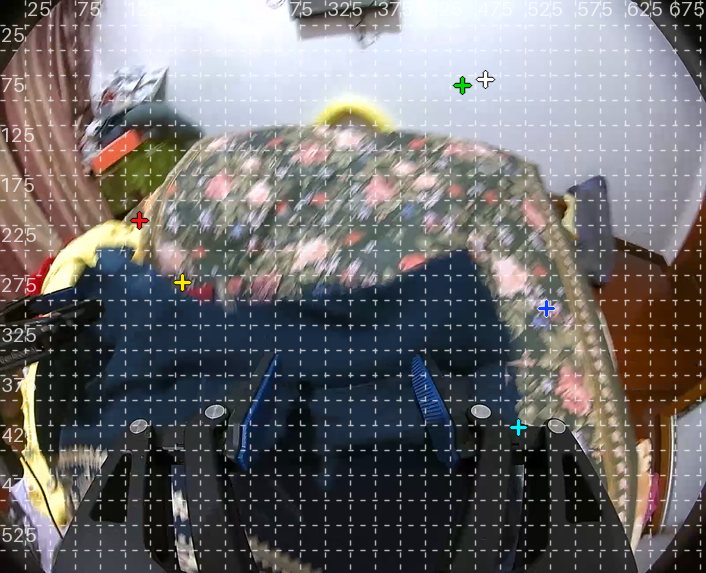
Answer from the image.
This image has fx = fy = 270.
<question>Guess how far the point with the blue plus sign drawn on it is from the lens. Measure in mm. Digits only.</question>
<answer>262</answer>
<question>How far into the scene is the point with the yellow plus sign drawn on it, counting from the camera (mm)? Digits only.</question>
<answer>375</answer>
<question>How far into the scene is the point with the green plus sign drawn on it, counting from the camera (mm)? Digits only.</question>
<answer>768</answer>
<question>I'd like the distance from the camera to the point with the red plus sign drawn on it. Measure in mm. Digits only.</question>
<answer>717</answer>
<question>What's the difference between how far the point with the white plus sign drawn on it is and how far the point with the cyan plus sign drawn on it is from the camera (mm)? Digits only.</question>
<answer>644</answer>
